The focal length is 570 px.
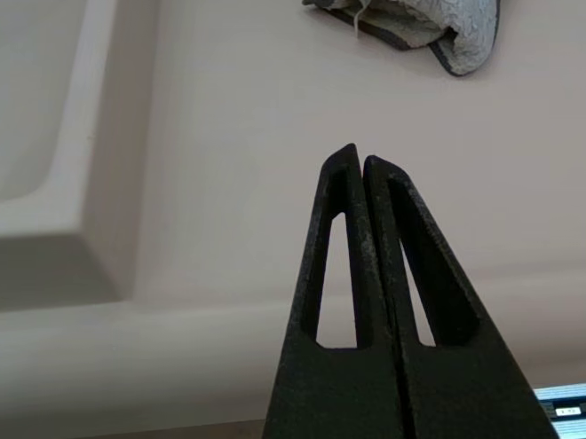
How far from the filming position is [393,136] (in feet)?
0.932

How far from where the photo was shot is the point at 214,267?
25.1 cm

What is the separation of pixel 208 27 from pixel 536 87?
19.1 cm

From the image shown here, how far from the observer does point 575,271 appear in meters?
0.246

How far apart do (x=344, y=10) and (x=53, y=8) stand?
0.635 feet

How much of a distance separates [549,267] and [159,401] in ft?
0.581

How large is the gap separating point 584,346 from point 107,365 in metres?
0.202

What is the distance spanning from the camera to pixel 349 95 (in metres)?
0.300

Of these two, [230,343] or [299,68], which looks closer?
[230,343]

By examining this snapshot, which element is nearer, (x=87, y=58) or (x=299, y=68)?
(x=87, y=58)

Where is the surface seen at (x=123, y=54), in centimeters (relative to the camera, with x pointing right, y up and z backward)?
(-8.0, 7.8, -26.8)

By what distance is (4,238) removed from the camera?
8.04 inches

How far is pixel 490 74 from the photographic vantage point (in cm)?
30.6

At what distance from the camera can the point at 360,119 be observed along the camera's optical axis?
0.291 metres

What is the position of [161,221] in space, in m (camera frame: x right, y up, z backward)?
(-0.061, -0.001, -0.265)

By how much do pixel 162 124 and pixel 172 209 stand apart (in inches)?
2.12

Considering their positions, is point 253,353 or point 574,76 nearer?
point 253,353

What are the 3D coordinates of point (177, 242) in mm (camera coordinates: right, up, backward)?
(-52, -10, -258)

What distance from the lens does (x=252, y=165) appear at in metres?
0.278

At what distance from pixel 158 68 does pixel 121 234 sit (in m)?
0.118

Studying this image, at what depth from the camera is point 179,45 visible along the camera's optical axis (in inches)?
12.84
